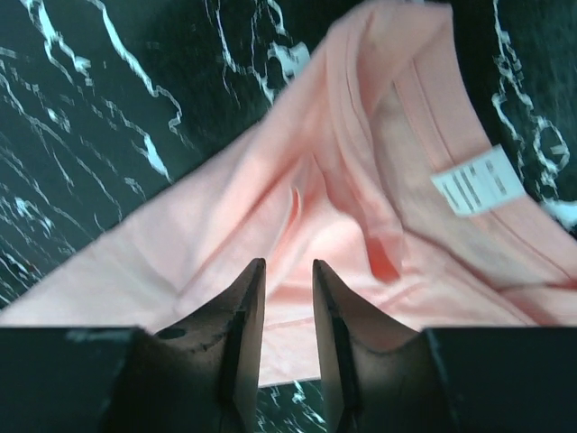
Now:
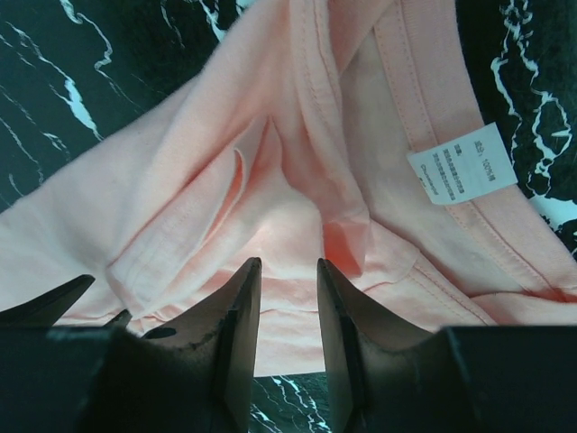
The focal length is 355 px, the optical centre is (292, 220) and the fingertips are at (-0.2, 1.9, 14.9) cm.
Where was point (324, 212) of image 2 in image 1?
[365, 228]
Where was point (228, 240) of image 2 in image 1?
[287, 259]
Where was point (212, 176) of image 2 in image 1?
[268, 207]
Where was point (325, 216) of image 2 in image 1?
[366, 232]
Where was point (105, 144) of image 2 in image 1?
[178, 187]
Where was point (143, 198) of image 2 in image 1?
[212, 230]
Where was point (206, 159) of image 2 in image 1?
[263, 193]
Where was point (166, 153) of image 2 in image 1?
[232, 191]
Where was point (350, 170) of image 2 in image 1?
[383, 192]
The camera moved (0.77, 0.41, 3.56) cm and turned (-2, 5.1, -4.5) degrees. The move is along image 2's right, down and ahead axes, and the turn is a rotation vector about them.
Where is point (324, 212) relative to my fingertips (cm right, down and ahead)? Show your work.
Same point in image 1: (365, 228)
Lens distortion: small
With the camera's turn undone = (365, 228) rotated by (2, -5.1, 4.5) degrees = (332, 220)
Disparity in x = 332 - 324 = 8 px, too small to triangulate
Depth by eye ≈ 16.5 cm
Right of the camera = (x - centre x) * depth / focal length = (324 - 292) * 16.5 / 355 = 1.5 cm
Down from the camera = (y - centre y) * depth / focal length = (212 - 220) * 16.5 / 355 = -0.4 cm
From the fingertips = (right, down, depth) - fingertips = (1.5, -0.4, 16.5) - (-0.2, 1.9, 14.9) = (1.7, -2.3, 1.6) cm
Would closing now pinch that exact spot? no
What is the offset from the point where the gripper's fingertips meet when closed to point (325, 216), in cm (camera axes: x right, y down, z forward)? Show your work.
Same point in image 1: (366, 232)
Lens distortion: small
With the camera's turn undone = (366, 232) rotated by (2, -5.1, 4.5) degrees = (333, 224)
Disparity in x = 333 - 325 = 8 px, too small to triangulate
Depth by eye ≈ 16.7 cm
Right of the camera = (x - centre x) * depth / focal length = (325 - 292) * 16.7 / 355 = 1.6 cm
Down from the camera = (y - centre y) * depth / focal length = (216 - 220) * 16.7 / 355 = -0.2 cm
From the fingertips = (right, down, depth) - fingertips = (1.6, -0.2, 16.7) - (-0.2, 1.9, 14.9) = (1.8, -2.1, 1.8) cm
Would closing now pinch that exact spot? no
